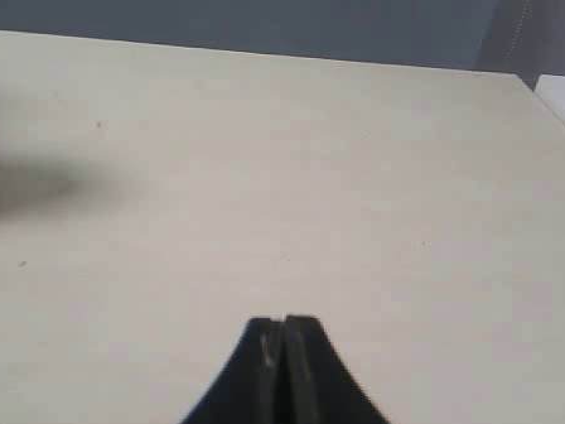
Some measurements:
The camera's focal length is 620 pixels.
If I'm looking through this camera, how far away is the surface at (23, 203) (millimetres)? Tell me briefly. The distance from the camera to the surface at (23, 203) is 417 millimetres.
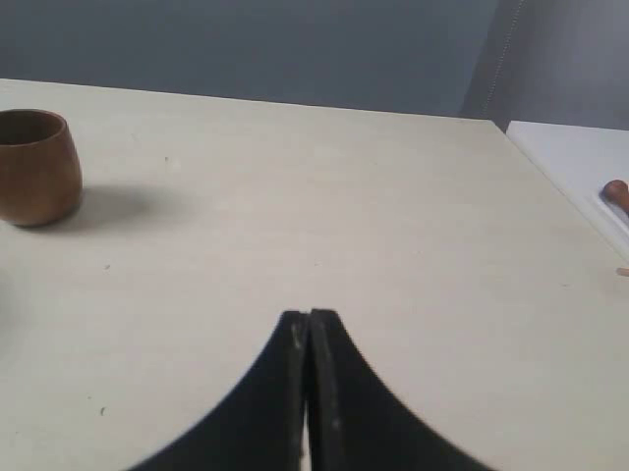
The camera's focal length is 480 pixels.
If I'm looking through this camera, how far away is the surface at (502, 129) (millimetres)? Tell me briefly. The distance from the camera to the surface at (502, 129) is 1011 millimetres.
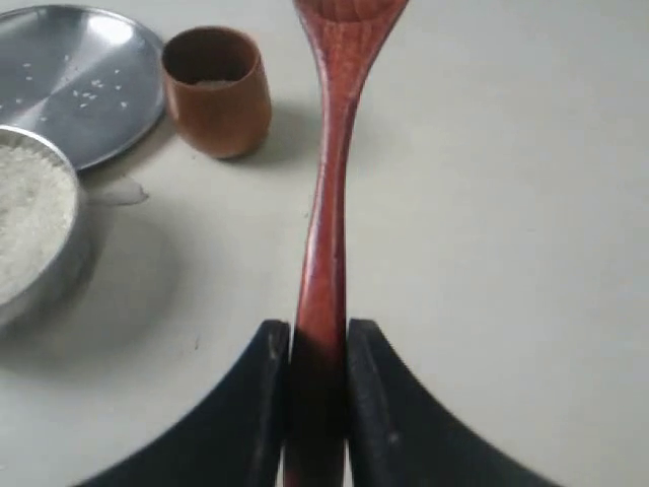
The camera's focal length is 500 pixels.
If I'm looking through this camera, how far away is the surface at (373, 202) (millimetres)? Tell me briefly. The distance from the camera to the surface at (373, 202) is 369 millimetres.
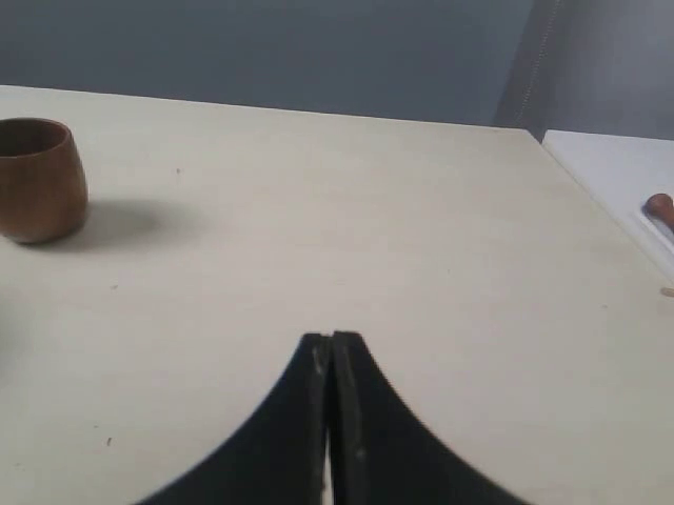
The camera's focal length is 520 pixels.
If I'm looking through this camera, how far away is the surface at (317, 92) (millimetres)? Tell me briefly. The distance from the camera to the surface at (317, 92) is 905 millimetres.
